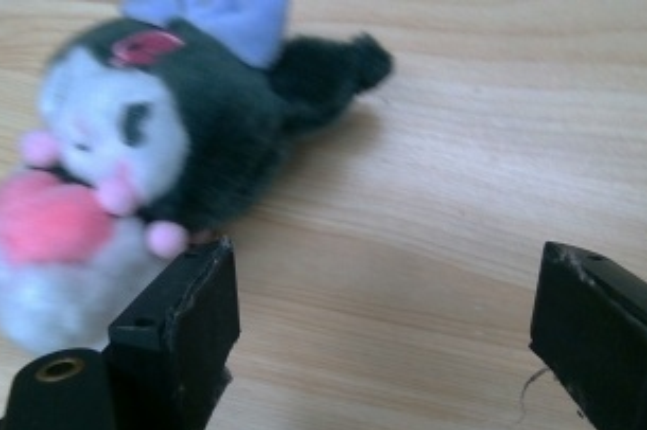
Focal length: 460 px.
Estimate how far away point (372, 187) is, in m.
0.161
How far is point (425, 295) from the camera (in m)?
0.155
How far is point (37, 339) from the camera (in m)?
0.106
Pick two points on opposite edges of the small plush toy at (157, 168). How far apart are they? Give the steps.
Real span ≈ 6.3 cm
Edge pixels: (53, 59), (214, 228)
Apparent span = √((214 − 53)² + (228 − 59)²) = 233 px
